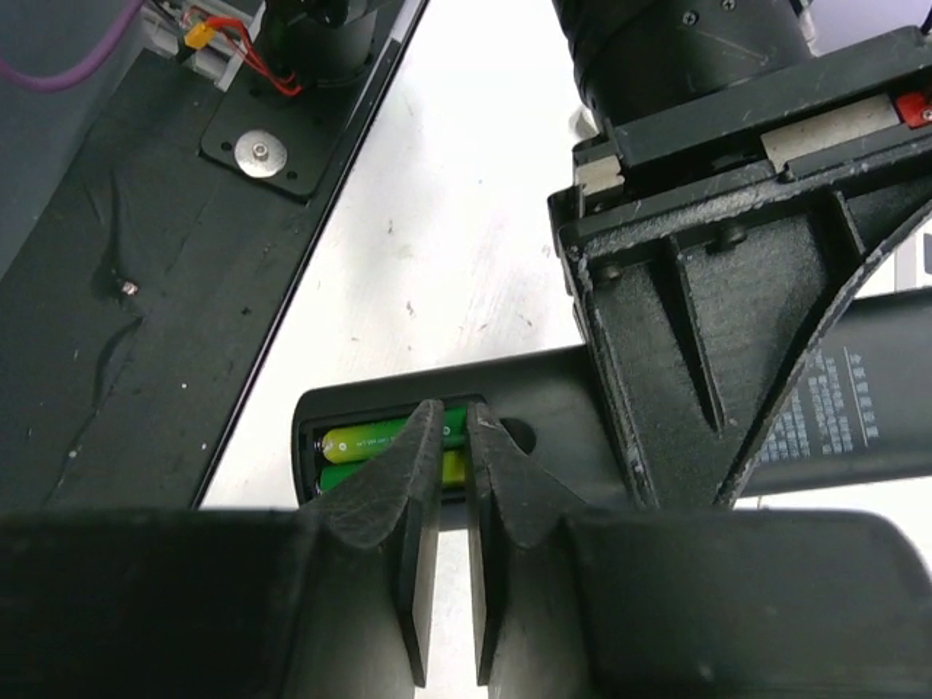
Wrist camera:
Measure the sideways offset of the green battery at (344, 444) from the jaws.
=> Left by 3cm
